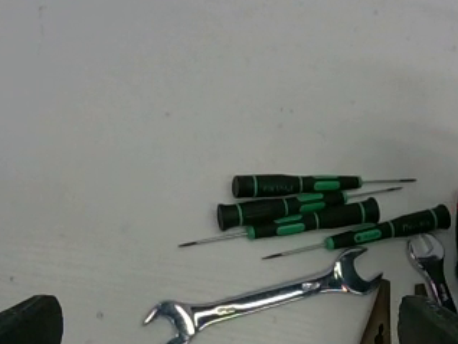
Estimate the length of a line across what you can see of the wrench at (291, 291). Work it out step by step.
Physical span ≈ 13.6 cm
Edges: (172, 325), (358, 273)
Span in pixels = √((358 − 172)² + (325 − 273)²) = 193 px
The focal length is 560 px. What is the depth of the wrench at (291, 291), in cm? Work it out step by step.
Distance from the camera = focal length × physical span ÷ span in pixels = 560 × 13.6 ÷ 193 = 39.5 cm
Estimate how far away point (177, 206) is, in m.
0.394
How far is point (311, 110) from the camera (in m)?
0.436
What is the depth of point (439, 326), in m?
0.120
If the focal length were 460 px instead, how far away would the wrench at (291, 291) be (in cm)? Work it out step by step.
Distance from the camera = focal length × physical span ÷ span in pixels = 460 × 13.6 ÷ 193 = 32.4 cm
